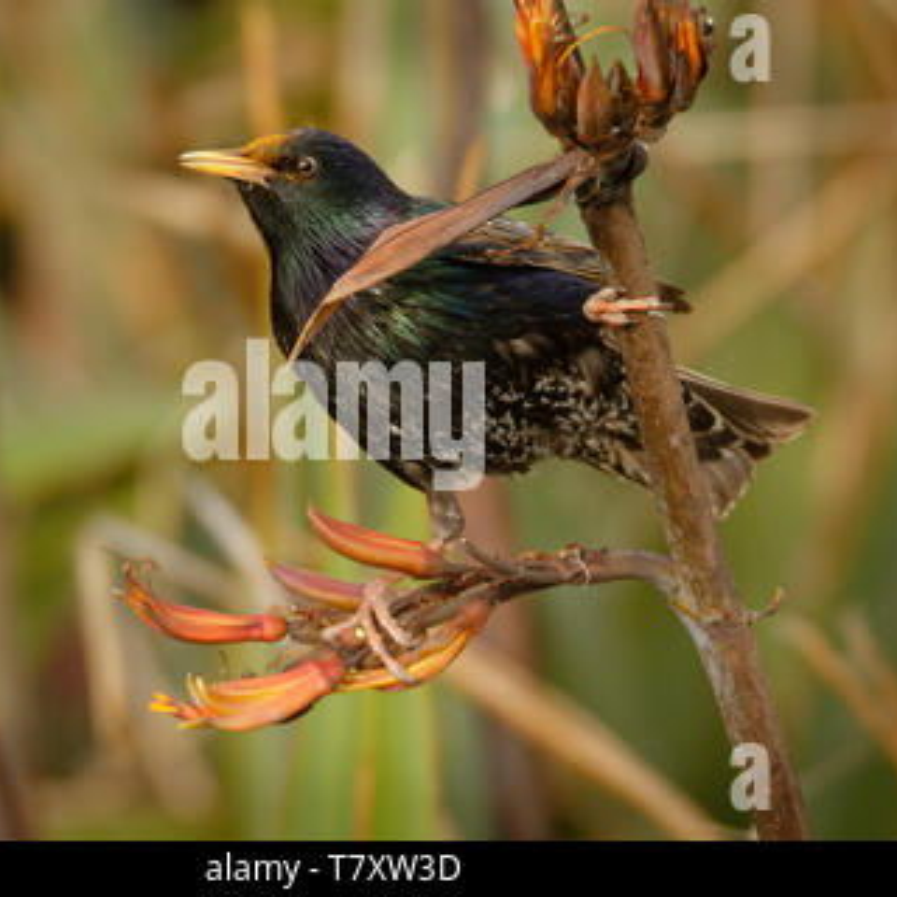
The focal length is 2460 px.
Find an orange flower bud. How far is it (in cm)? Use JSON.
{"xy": [253, 696], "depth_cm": 66.1}
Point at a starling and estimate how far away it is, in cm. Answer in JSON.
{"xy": [477, 320], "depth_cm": 75.1}
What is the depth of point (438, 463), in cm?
76.1
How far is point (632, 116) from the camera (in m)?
0.620
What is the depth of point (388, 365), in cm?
72.7
